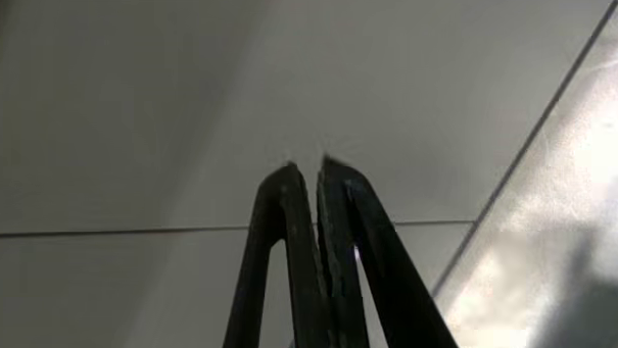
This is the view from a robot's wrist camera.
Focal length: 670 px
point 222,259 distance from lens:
319mm.
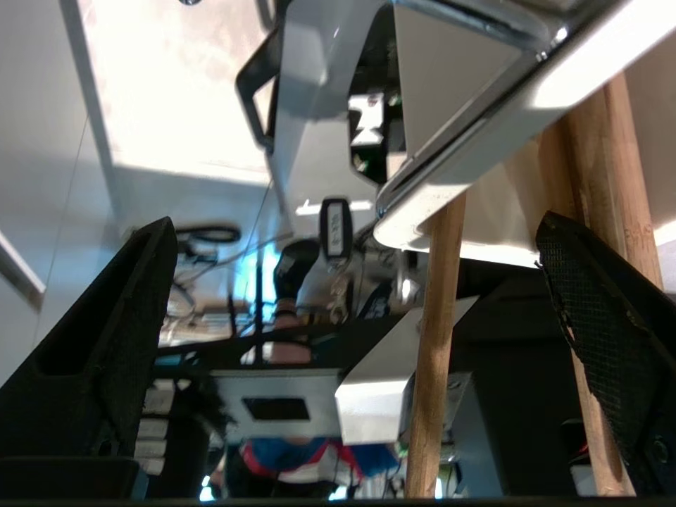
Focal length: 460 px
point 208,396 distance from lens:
355mm.
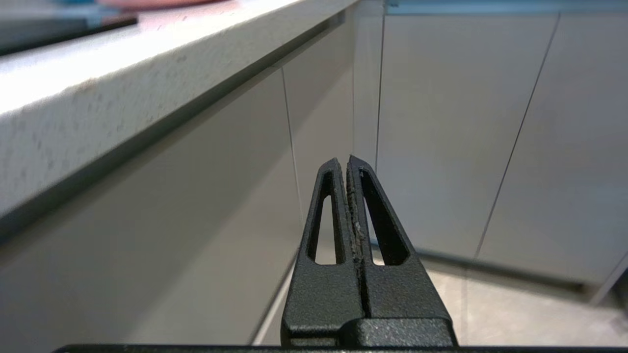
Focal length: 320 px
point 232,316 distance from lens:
409mm.
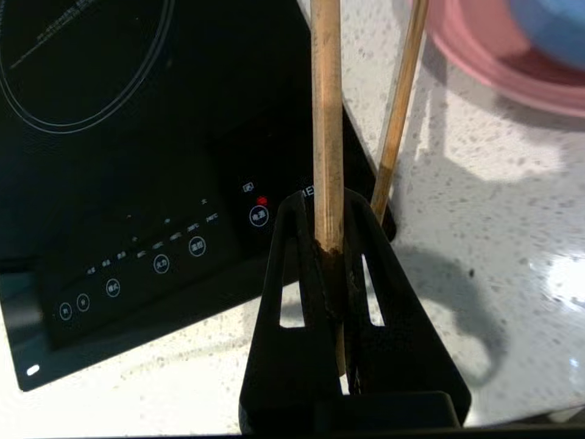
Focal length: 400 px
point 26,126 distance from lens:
344mm.
